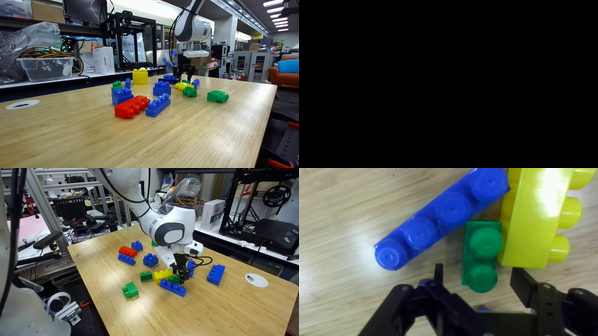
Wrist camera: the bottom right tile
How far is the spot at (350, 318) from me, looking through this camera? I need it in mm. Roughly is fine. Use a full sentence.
Along the camera's viewing axis, the spot at (350, 318) is 207 millimeters out.
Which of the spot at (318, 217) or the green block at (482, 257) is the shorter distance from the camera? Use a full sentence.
Measured from the camera, the closer of the spot at (318, 217) and the green block at (482, 257) is the green block at (482, 257).
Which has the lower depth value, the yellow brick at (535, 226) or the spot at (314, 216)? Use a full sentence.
Weighing the yellow brick at (535, 226) against the spot at (314, 216) for camera distance, the nearer is the yellow brick at (535, 226).
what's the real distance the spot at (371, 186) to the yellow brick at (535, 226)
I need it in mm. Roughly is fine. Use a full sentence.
The distance from the spot at (371, 186) to the yellow brick at (535, 226) is 147 millimeters.
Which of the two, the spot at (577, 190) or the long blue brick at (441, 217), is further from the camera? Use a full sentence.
Checking the spot at (577, 190) against the long blue brick at (441, 217), the farther from the camera turns out to be the spot at (577, 190).
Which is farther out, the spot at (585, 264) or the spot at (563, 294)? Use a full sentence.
Ranking the spot at (585, 264) and the spot at (563, 294) by depth, the farther comes out as the spot at (585, 264).
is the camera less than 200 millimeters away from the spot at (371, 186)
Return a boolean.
true
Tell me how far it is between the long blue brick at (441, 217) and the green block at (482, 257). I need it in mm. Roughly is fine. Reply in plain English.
Straight-line distance, the long blue brick at (441, 217) to the green block at (482, 257): 47 millimeters.
